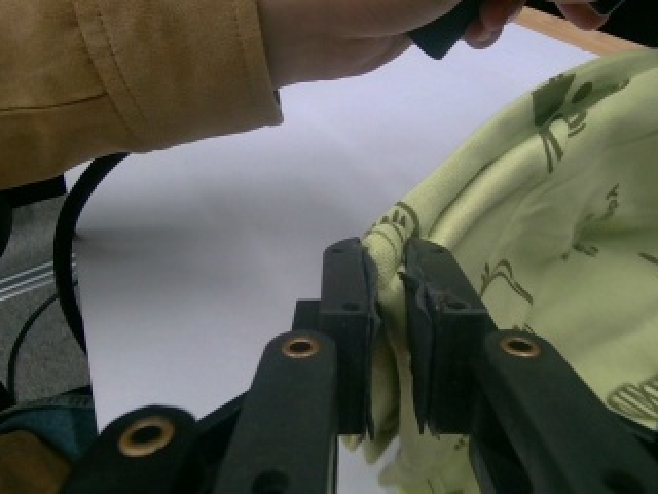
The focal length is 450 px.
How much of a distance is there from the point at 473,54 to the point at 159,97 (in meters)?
0.360

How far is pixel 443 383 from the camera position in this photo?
0.077 metres

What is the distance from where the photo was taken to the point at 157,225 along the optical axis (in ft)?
1.000

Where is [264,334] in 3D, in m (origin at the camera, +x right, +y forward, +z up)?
(-0.033, 0.230, -0.045)

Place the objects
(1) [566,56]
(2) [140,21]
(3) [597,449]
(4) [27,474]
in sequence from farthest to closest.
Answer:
(1) [566,56]
(4) [27,474]
(2) [140,21]
(3) [597,449]

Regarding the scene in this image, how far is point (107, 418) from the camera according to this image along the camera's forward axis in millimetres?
207

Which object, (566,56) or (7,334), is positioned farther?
(7,334)

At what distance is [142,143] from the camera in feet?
0.785

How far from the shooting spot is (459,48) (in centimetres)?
47.3

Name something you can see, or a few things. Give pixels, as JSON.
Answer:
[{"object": "cloth", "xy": [611, 256]}]

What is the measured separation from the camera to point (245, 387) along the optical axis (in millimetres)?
208

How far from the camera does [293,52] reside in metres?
0.213

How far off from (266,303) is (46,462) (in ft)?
0.576

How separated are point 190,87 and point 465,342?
19.1 centimetres

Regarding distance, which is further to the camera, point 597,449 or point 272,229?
point 272,229

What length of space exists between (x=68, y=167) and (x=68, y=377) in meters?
0.983

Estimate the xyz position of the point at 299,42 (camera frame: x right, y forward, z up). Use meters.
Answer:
(-0.014, 0.208, 0.095)

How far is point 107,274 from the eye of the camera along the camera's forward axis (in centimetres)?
27.5
